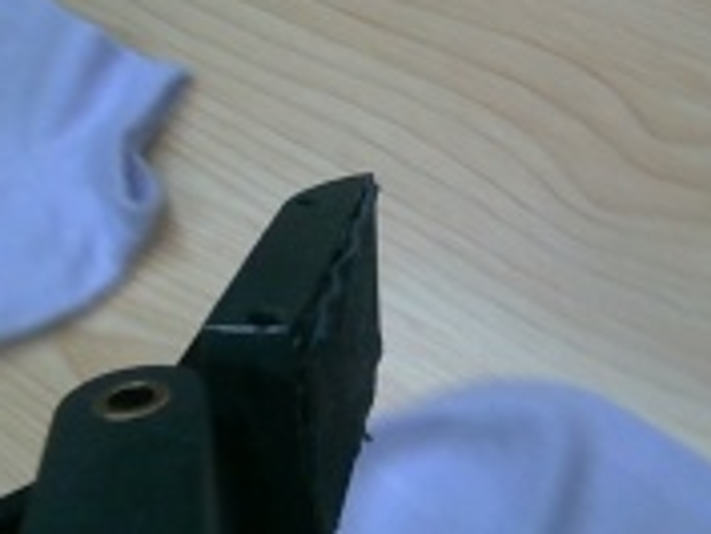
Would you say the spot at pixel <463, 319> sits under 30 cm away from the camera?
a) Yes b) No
a)

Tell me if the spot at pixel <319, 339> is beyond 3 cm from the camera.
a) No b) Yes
b)

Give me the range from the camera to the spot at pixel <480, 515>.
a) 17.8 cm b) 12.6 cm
a)

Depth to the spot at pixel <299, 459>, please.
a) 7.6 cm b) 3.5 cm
a)

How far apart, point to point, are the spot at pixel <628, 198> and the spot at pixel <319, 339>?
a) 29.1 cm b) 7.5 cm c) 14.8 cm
c)

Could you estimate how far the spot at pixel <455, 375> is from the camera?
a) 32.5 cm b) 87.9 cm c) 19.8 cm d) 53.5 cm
c)

